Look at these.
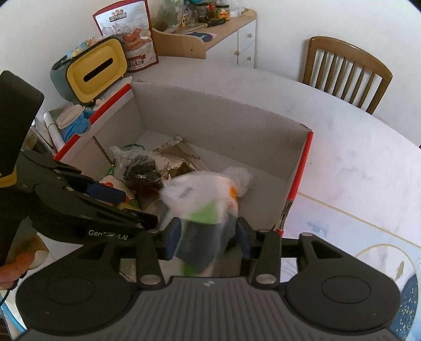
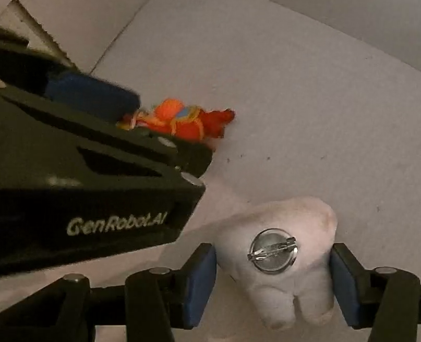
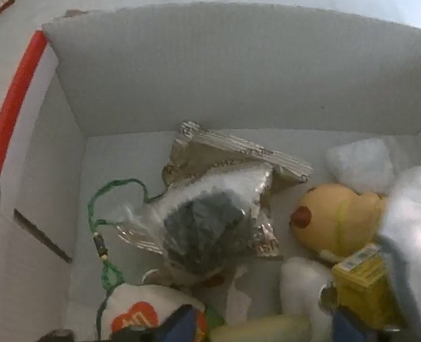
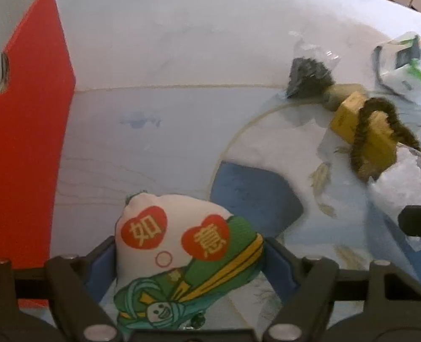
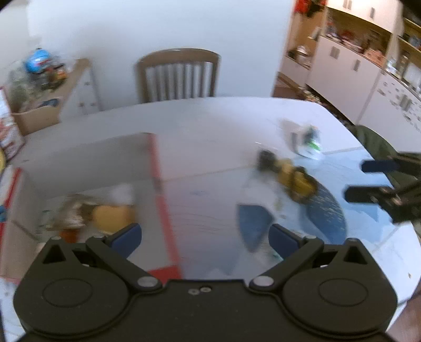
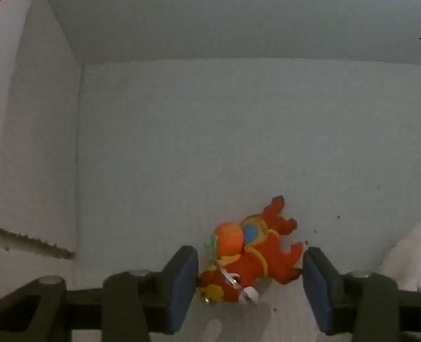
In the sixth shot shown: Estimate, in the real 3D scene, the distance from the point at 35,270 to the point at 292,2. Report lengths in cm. 15.2
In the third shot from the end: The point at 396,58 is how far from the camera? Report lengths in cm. 32.8
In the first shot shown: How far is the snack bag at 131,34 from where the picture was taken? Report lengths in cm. 40.4
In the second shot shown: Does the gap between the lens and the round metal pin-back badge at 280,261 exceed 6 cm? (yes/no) yes
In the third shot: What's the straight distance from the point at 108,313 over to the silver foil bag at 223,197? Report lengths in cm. 7.7
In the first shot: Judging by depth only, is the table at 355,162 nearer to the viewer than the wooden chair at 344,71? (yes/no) yes
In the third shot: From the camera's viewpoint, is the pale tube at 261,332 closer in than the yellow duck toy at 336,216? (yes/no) yes
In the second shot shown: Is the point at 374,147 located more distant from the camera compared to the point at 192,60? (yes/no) no
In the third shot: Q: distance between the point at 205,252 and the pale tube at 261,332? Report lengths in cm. 4.7
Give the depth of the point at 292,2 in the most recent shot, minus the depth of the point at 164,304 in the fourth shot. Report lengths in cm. 4.7
